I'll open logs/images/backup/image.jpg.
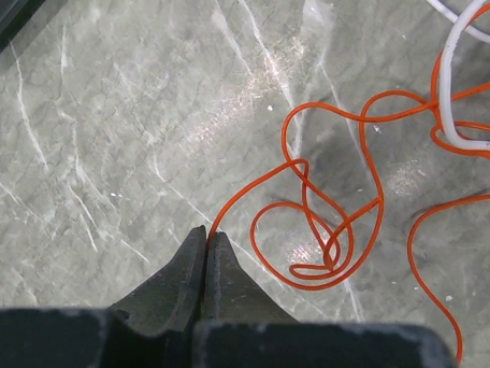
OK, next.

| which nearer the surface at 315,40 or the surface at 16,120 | surface at 315,40 |
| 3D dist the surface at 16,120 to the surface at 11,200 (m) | 0.052 |
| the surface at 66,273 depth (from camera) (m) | 0.259 |
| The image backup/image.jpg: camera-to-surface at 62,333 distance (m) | 0.033 |
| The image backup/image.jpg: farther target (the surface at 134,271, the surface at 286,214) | surface at 134,271 |
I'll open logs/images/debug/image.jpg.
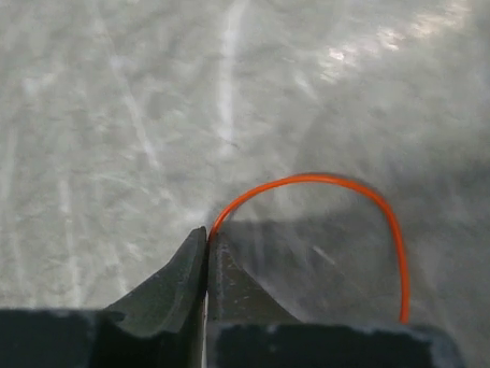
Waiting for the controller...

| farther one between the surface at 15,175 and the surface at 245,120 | surface at 15,175 |
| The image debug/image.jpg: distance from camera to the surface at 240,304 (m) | 0.083 |
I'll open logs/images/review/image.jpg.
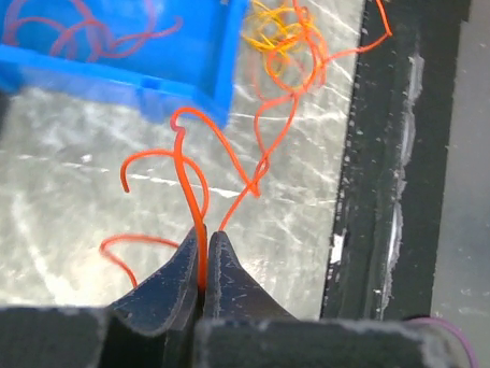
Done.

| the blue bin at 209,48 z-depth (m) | 0.426 |
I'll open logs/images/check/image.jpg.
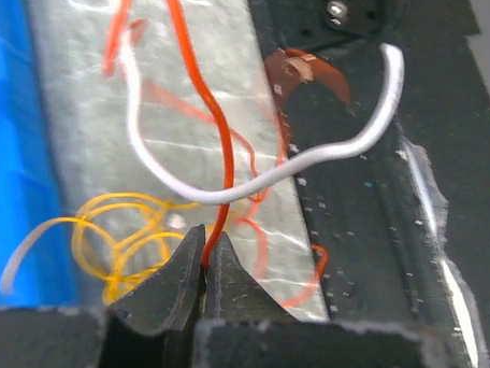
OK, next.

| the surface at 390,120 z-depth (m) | 0.243 |
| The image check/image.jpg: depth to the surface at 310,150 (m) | 0.245 |
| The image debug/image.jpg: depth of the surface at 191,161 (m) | 0.150 |
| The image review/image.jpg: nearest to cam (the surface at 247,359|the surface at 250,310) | surface at 247,359 |
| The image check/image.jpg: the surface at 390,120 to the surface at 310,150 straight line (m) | 0.048 |
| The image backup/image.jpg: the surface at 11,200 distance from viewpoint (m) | 0.255 |
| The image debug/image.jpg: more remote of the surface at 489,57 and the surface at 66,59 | surface at 66,59 |
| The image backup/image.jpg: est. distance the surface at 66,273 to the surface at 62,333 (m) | 0.251 |
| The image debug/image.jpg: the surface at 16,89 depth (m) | 0.193 |
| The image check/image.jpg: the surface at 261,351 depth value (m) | 0.032 |
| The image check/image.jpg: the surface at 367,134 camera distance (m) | 0.241 |
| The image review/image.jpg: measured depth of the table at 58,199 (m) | 0.389 |
